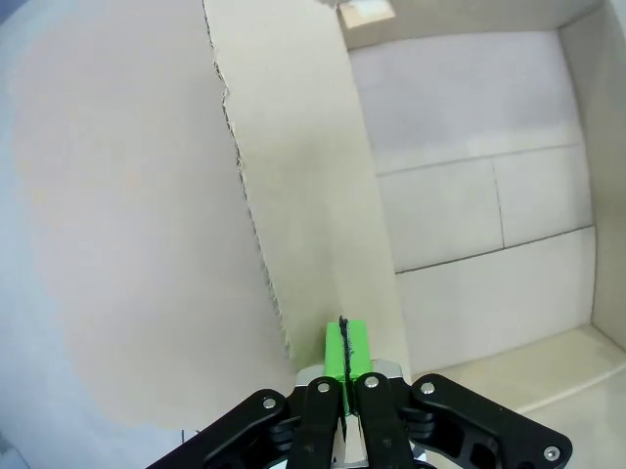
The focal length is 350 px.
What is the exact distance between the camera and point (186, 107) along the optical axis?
0.33 meters

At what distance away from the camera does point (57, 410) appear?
471 mm

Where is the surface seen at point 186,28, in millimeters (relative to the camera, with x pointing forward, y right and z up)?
(314, -134, 224)

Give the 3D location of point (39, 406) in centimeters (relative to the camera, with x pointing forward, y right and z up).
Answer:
(48.2, -52.8, -32.6)

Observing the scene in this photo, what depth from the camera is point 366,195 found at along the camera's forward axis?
0.727 feet

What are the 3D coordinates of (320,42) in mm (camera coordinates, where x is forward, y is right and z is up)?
(201, 5, 125)

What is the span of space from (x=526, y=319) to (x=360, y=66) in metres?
0.32

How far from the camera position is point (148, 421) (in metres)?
0.43

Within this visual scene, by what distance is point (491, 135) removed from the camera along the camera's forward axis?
305 millimetres

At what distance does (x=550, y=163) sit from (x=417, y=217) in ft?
0.52

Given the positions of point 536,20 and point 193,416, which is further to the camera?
point 193,416

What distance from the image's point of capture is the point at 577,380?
0.26 meters

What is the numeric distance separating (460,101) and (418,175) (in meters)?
0.09

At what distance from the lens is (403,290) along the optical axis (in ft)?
1.14

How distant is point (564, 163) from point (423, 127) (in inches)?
6.44

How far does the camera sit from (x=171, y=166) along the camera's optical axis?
0.35 meters

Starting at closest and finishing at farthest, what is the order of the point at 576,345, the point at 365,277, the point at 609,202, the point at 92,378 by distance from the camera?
the point at 365,277 < the point at 609,202 < the point at 576,345 < the point at 92,378

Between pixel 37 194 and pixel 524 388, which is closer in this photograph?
pixel 524 388

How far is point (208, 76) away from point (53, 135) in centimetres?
23.3

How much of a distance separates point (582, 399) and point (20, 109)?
76.4 centimetres

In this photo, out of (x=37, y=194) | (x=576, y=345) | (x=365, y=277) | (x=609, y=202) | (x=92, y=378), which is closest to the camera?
(x=365, y=277)

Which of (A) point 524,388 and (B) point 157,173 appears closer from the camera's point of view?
(A) point 524,388

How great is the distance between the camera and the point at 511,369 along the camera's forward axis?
1.049 feet
